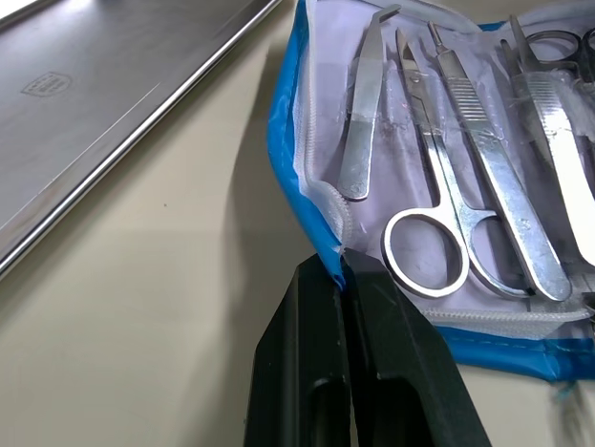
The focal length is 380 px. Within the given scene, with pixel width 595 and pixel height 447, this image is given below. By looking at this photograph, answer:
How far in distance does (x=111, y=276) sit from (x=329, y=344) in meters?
0.08

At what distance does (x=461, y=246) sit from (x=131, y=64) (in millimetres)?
187

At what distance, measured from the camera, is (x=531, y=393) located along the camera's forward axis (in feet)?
0.27

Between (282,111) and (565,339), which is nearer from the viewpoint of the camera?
(565,339)

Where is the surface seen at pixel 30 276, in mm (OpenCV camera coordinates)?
(-80, 16, 111)

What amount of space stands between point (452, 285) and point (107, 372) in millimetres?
90

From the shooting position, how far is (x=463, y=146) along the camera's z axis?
0.12 meters

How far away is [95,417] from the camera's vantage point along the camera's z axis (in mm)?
87

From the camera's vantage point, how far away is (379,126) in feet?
0.41

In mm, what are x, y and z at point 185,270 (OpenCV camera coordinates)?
(-32, 14, 109)

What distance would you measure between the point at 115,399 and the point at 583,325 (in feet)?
0.37

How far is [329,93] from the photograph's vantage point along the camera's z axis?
0.13 m

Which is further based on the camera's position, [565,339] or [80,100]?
[80,100]

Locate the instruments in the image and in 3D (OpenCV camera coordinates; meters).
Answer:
(442,201), at (0.042, -0.007, 0.108)

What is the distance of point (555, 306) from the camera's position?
0.09m

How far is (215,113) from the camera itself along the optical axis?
0.16 meters

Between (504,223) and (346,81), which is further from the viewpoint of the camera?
(346,81)

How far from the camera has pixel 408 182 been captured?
11.3 centimetres
